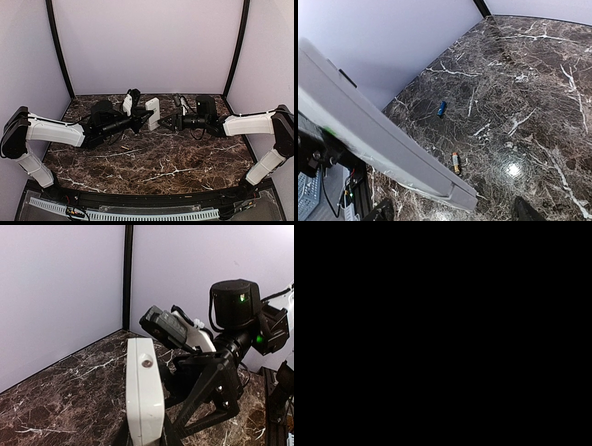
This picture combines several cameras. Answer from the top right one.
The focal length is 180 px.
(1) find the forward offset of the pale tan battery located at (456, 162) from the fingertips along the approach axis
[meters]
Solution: 0.198 meters
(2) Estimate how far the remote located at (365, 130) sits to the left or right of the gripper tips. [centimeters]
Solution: left: 3.4 centimeters
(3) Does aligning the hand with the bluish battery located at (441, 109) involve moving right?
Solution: no
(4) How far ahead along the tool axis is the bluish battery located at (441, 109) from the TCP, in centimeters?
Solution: 35.6 centimeters
